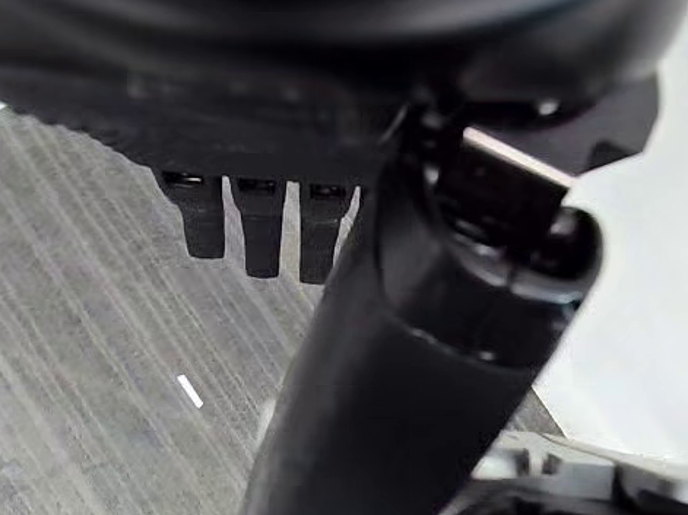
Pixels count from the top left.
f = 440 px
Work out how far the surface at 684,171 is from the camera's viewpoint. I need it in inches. Roughly 13.2 inches
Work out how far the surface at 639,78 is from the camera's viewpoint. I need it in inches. Roughly 2.2 inches
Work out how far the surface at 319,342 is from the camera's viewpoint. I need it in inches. Roughly 2.5 inches
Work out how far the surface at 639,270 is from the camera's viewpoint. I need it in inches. Roughly 16.4 inches
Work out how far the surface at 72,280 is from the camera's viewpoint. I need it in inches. Roughly 24.3 inches
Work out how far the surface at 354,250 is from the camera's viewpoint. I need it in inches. Roughly 2.4 inches
